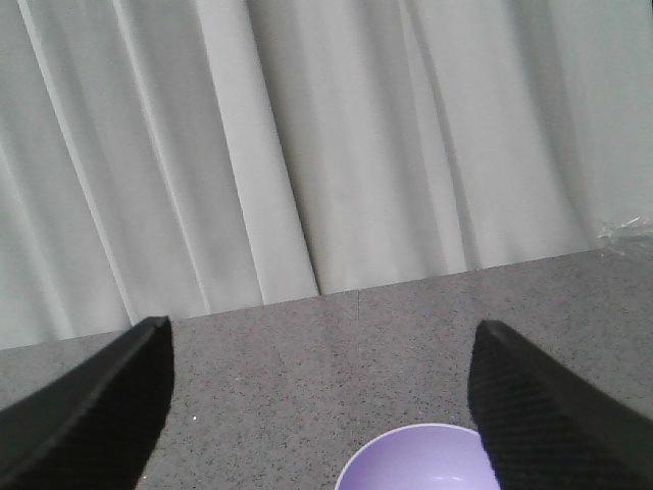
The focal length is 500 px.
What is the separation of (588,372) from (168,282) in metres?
0.617

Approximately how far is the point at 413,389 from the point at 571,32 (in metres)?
0.531

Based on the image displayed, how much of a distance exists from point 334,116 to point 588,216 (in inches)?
16.19

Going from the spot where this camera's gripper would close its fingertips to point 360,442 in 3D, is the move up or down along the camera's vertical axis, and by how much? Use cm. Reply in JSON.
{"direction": "down", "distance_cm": 17.4}

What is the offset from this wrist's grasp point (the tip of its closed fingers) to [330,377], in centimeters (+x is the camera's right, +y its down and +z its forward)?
(0.5, 14.5, 48.1)

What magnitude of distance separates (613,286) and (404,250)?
0.933 ft

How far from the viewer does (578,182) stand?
76.2 cm

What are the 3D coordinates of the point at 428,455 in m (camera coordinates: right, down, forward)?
(0.080, 0.179, 0.404)

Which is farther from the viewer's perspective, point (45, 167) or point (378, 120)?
point (45, 167)

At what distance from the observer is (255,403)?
587mm

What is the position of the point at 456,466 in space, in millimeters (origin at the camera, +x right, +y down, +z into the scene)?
(100, 182, 395)

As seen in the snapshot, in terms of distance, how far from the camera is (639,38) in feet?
2.231

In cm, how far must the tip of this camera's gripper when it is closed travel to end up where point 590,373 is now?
48.8

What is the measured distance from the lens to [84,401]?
0.261 ft

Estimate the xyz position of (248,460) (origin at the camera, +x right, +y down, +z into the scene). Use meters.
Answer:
(-0.076, 0.227, 0.502)

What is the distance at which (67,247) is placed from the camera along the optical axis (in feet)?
2.713

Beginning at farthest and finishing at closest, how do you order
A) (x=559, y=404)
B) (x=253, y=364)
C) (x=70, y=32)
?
(x=70, y=32)
(x=253, y=364)
(x=559, y=404)

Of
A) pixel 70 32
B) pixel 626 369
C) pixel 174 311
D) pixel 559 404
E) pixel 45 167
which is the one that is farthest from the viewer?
pixel 174 311

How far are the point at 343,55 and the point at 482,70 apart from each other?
19.3 centimetres

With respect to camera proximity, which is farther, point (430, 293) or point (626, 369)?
point (430, 293)

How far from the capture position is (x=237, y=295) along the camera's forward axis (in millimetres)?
837

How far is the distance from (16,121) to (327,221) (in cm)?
48.1

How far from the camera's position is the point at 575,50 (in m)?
0.713

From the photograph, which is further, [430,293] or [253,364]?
[430,293]

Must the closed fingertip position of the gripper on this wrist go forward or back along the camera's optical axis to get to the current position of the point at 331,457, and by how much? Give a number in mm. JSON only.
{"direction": "forward", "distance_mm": 359}

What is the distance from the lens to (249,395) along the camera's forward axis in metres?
0.605

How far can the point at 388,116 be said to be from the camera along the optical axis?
0.736 meters
